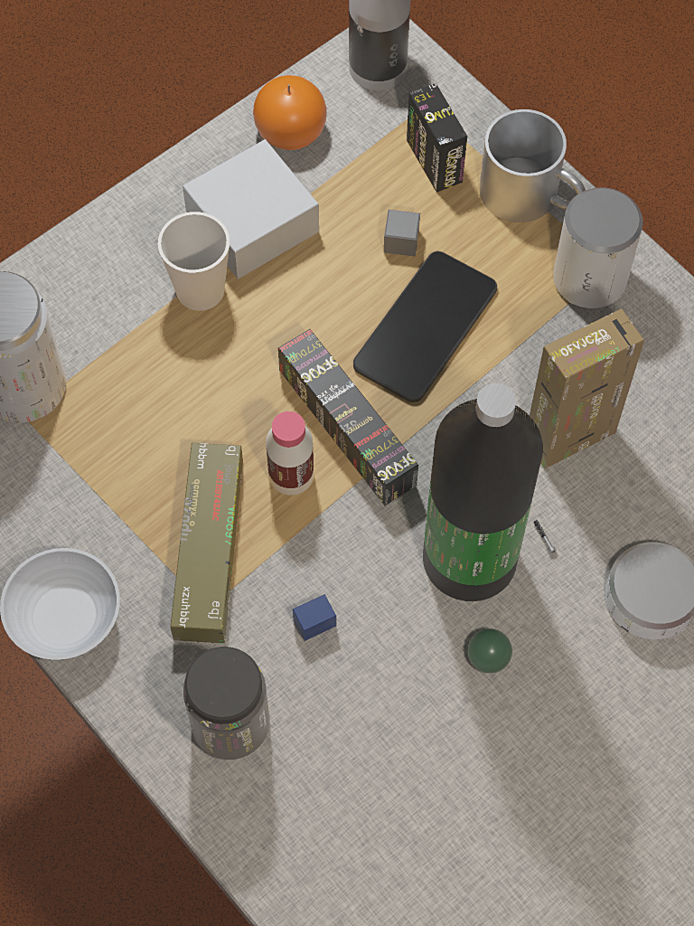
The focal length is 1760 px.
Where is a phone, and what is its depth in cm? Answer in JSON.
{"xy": [425, 326], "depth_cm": 173.4}
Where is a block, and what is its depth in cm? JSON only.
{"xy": [314, 617], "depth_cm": 158.1}
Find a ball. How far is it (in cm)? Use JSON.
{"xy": [490, 650], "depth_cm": 155.5}
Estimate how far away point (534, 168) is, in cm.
182.2
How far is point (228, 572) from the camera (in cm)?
159.0
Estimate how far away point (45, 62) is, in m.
3.02
